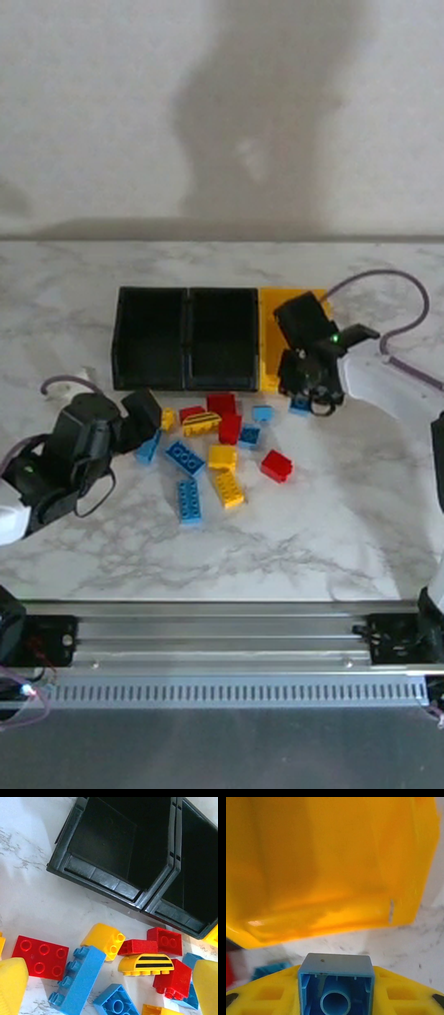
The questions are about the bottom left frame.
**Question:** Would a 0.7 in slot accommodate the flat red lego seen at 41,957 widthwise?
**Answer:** no

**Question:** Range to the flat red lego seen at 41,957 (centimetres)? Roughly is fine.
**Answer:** I'd estimate 17 cm.

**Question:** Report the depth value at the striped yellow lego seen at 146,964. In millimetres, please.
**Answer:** Approximately 212 mm.

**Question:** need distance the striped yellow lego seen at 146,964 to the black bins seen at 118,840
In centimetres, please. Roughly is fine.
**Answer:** 19 cm

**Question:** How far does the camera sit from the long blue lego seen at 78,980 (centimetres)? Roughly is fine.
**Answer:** It's roughly 17 cm from the lens.

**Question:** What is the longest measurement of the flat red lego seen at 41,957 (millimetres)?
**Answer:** I make the flat red lego seen at 41,957 about 48 mm.

